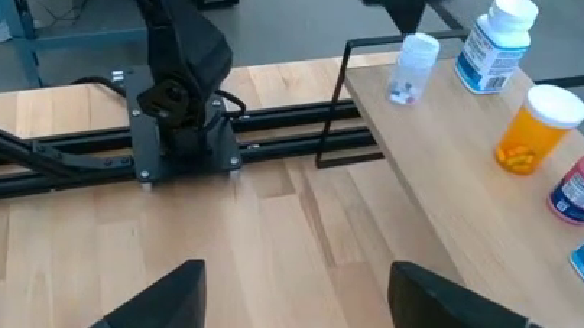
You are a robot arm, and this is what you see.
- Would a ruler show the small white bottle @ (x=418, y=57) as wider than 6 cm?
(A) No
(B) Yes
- (A)
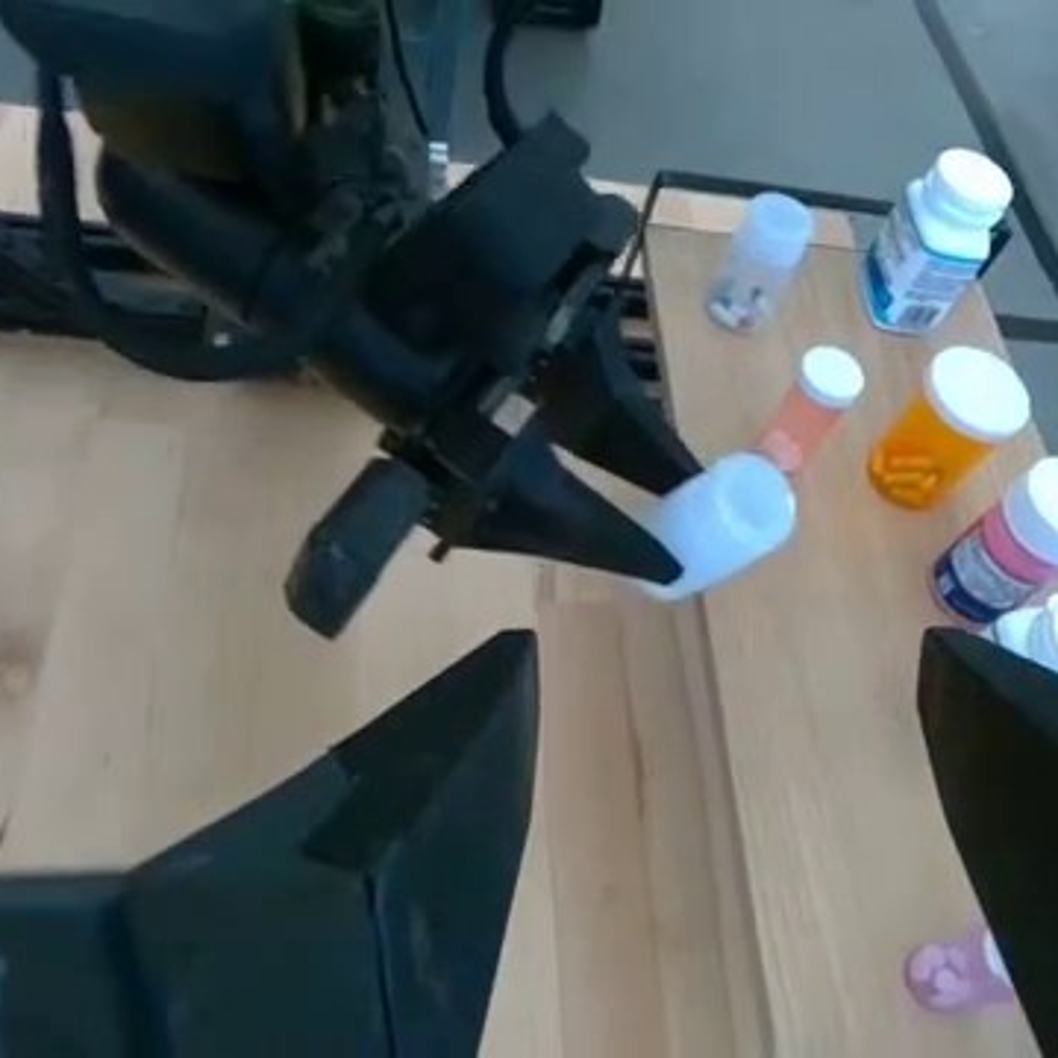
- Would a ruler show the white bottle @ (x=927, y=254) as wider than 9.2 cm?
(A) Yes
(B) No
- (B)
